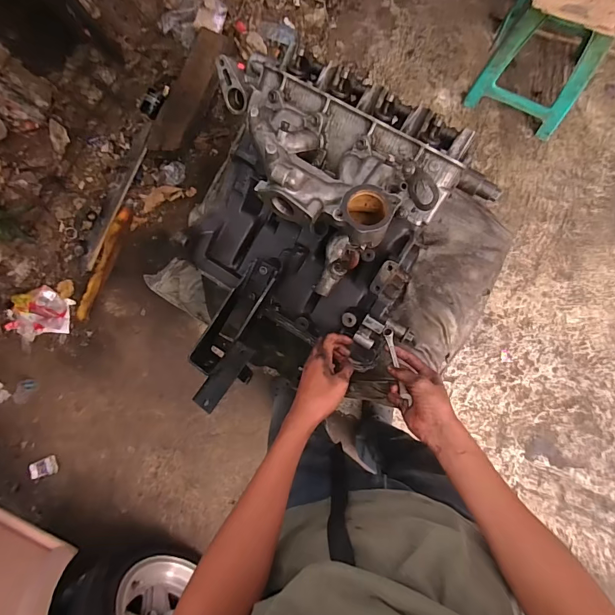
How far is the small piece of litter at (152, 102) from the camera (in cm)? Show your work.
Endpoints: (158, 90), (145, 115)
Actual size ≈ 9.9 cm
Size in the image = √((158 - 145)² + (115 - 90)²) = 28 px
Focal length ≈ 380 px
Distance = focal length · actual size / size in the image = 380 · 9.9 / 28 = 134.4 cm
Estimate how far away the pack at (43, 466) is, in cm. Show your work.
Endpoints: (28, 472), (58, 463)
Actual size ≈ 11.0 cm
Size in the image = √((58 - 28)² + (472 - 463)²) = 31 px
Distance = focal length · actual size / size in the image = 380 · 11.0 / 31 = 134.8 cm
